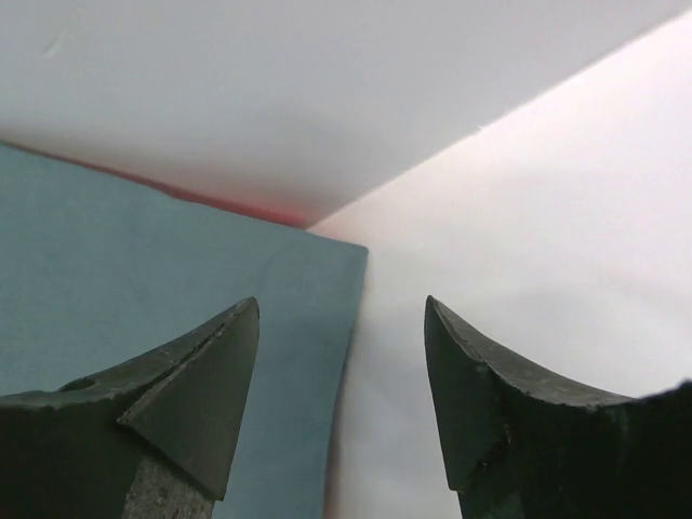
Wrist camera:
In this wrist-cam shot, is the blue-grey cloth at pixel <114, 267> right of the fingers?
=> nope
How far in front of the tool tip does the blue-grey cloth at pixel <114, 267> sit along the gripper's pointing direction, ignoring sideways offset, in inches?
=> ~2.3 in
